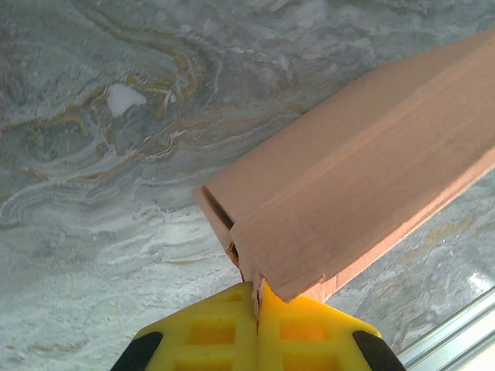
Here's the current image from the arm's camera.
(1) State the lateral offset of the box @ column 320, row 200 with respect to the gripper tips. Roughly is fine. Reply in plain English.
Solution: 19 mm right to line up with the box.
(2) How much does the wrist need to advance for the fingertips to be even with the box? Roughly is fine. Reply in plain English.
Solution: Approximately 12 mm.
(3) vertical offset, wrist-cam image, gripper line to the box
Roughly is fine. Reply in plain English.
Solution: The box is 28 mm up.
